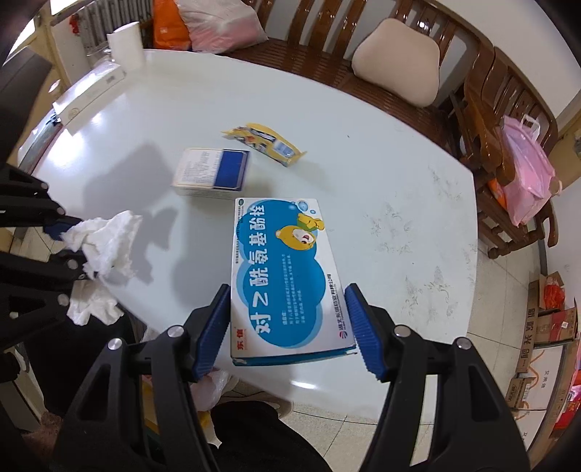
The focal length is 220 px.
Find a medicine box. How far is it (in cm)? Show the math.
Pixel: (282, 276)
Endpoints: (231, 281), (340, 282)
Size in pixels = sqrt((340 - 231)^2 + (282 - 281)^2) = 109 px
True size ≈ 5.9 cm
Depth = focal length * true size / size in pixels = 220 * 5.9 / 109 = 11.9 cm
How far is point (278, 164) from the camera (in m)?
0.28
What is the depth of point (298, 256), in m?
0.13
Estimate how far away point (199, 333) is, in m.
0.08
